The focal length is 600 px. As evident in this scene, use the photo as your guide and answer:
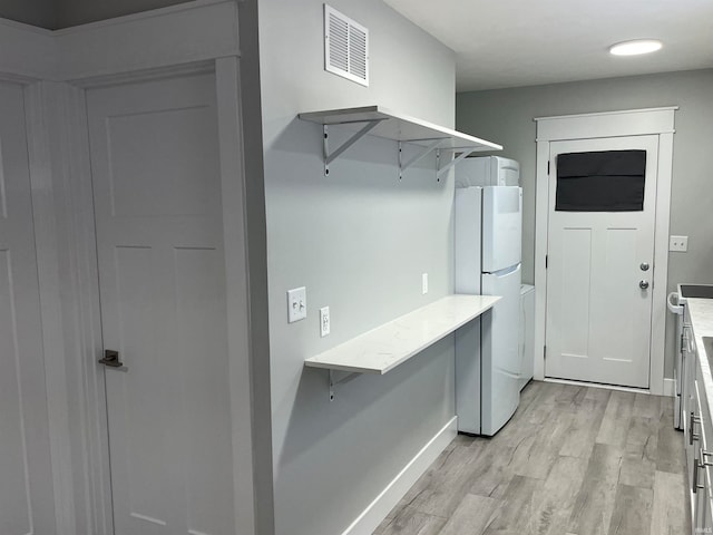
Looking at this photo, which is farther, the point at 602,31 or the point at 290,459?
the point at 602,31

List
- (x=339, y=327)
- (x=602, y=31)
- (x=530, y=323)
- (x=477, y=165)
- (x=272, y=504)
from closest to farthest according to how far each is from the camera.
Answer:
(x=272, y=504), (x=339, y=327), (x=602, y=31), (x=477, y=165), (x=530, y=323)

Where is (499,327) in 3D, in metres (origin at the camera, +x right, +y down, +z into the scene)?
(0.91, 0.38, 3.82)

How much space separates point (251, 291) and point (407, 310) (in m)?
1.23

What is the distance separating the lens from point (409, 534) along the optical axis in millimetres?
2730

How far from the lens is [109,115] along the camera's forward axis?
233cm

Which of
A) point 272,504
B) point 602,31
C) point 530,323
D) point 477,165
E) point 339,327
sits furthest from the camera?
point 530,323

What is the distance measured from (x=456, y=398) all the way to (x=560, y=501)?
0.98 metres

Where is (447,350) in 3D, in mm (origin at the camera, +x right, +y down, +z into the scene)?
(558, 510, 3705)

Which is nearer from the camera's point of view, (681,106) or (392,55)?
(392,55)

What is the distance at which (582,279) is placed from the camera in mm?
4770

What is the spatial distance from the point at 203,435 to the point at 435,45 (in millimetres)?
2422

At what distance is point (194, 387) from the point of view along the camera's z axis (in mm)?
2312

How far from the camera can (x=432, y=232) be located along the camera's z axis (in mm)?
3479

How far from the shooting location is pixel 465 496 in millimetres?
3066

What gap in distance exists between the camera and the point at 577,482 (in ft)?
10.5

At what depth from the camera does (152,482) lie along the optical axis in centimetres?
244

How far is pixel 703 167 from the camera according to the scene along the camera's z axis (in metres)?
4.32

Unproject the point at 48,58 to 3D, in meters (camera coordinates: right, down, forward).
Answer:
(-1.16, -0.79, 2.27)

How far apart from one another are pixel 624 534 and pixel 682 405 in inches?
49.9

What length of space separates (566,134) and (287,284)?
132 inches

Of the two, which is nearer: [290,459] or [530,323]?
[290,459]

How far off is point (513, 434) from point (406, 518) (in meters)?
1.26
